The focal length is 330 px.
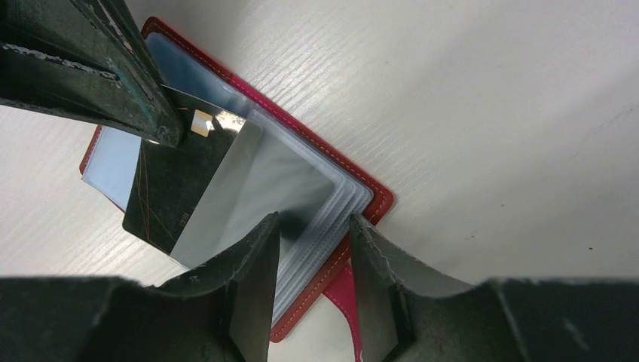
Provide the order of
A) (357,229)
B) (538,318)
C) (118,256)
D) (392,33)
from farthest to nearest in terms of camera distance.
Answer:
(118,256)
(392,33)
(357,229)
(538,318)

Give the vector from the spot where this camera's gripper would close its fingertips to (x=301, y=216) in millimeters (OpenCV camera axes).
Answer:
(-6, -1, 0)

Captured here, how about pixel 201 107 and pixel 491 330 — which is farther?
pixel 201 107

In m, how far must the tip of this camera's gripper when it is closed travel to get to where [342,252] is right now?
0.023

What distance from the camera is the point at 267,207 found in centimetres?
15.3

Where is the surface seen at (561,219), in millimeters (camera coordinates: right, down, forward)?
(103, 16, 136)

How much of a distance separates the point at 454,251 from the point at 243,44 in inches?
5.60

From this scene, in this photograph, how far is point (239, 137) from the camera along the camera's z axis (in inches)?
5.91

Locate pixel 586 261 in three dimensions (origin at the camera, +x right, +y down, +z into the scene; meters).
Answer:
(0.113, 0.033, 0.136)

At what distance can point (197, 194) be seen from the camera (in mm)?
161

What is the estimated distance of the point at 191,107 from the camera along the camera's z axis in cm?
14.7

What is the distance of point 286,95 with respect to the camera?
0.159m

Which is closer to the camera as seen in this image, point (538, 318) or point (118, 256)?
point (538, 318)

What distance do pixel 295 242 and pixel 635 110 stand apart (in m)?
0.147

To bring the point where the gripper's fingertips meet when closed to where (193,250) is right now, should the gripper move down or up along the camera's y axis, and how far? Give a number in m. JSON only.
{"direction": "down", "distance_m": 0.019}

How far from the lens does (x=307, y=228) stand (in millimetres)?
150

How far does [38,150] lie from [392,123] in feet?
0.726

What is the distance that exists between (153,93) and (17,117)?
143mm

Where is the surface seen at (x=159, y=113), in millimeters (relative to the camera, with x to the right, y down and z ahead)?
(-69, -30, 141)

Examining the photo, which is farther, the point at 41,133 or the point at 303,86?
the point at 41,133

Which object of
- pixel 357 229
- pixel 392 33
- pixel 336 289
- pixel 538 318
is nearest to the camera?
pixel 538 318

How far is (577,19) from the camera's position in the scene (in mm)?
126

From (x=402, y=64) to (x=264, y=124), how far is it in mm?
67

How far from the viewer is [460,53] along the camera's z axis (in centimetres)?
13.8

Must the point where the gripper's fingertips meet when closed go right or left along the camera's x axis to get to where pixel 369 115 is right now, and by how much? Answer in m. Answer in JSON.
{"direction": "right", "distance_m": 0.026}

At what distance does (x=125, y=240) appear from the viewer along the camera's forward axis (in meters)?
0.198
